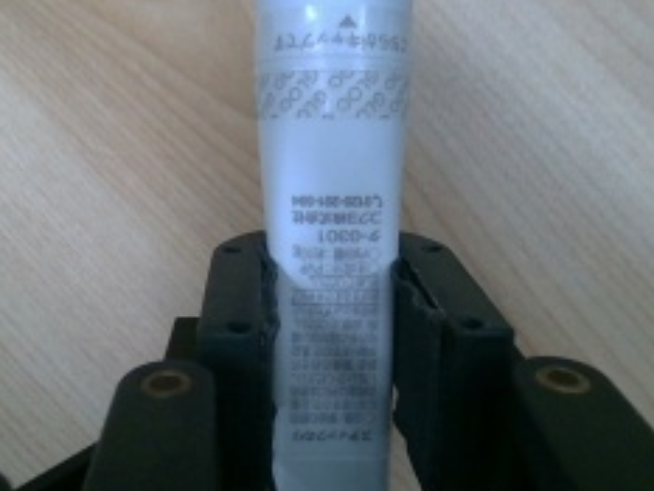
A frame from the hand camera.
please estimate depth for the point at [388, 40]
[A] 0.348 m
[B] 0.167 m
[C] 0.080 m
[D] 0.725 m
C
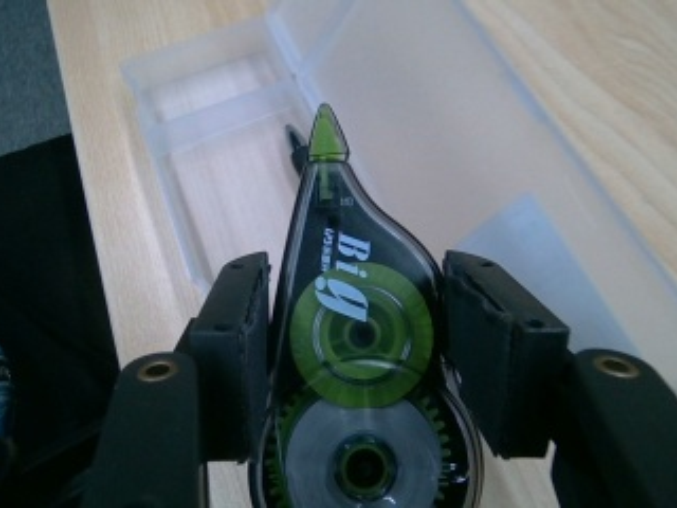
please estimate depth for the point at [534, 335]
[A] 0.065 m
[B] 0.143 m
A
